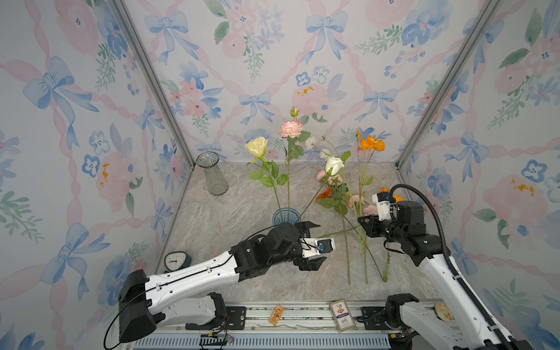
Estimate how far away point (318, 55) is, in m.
0.845
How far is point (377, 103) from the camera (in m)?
0.998
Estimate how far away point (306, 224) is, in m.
0.622
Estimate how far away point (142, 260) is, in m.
0.839
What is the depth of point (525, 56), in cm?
62.1
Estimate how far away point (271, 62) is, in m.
0.860
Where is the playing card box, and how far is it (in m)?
(343, 320), 0.738 m
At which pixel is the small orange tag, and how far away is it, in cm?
(278, 311), 76.2 cm
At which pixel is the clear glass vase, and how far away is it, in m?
(209, 161), 1.000 m
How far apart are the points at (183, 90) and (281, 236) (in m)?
0.802
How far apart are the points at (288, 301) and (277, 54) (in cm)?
93.3
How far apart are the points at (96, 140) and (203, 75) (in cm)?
47.5
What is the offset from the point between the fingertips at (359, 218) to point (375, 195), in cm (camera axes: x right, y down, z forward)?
2.9, -8.9, -7.5
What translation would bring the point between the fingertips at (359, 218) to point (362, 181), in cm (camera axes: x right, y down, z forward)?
2.8, -13.8, 4.4
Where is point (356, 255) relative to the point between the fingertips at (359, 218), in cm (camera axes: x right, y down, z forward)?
2.6, 16.6, 10.9
